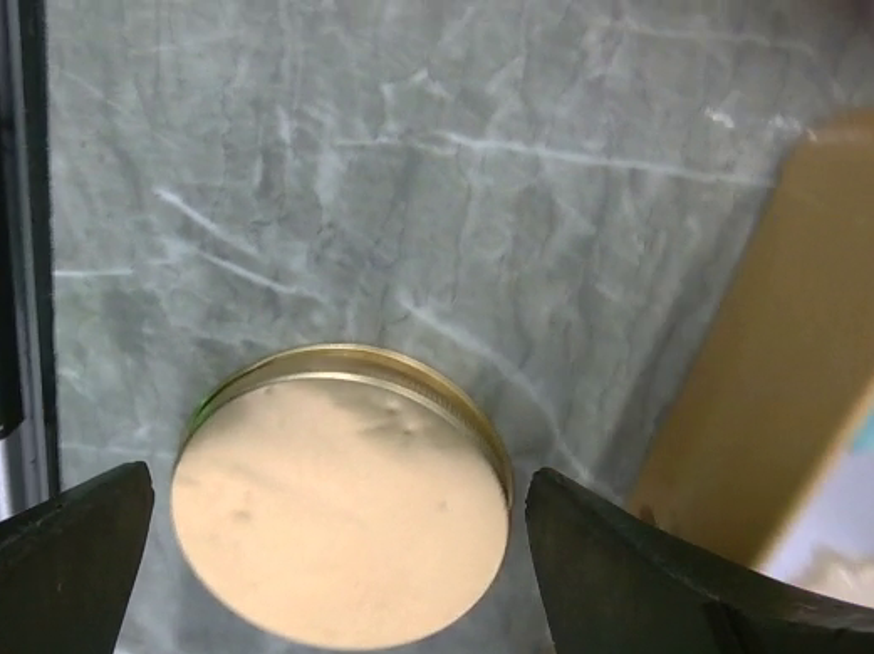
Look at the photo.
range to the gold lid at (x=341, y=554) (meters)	0.16
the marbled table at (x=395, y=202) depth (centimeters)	13
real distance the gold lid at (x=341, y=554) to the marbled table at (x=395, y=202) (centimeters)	8
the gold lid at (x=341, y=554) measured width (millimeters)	80
